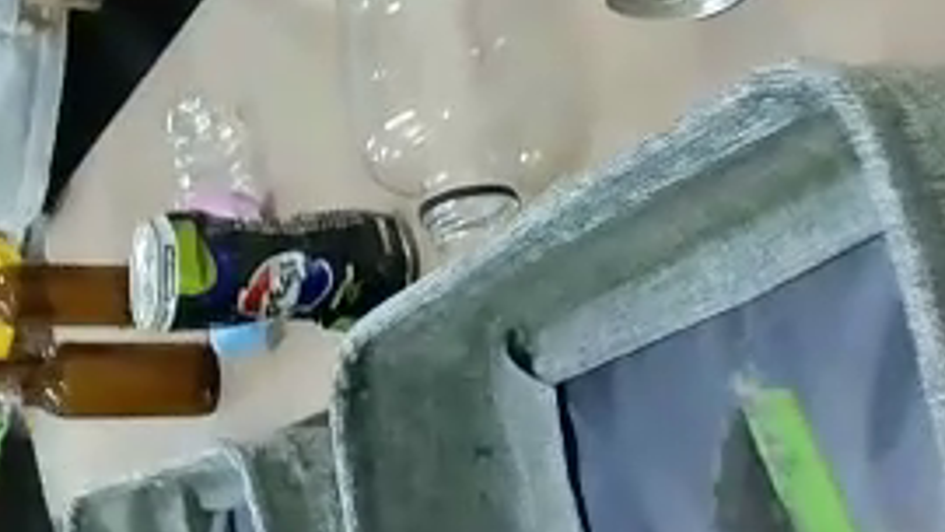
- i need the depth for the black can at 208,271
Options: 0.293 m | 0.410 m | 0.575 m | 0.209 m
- 0.575 m
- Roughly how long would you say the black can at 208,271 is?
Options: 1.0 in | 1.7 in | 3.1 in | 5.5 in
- 5.5 in
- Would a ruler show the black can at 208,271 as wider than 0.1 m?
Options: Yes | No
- No
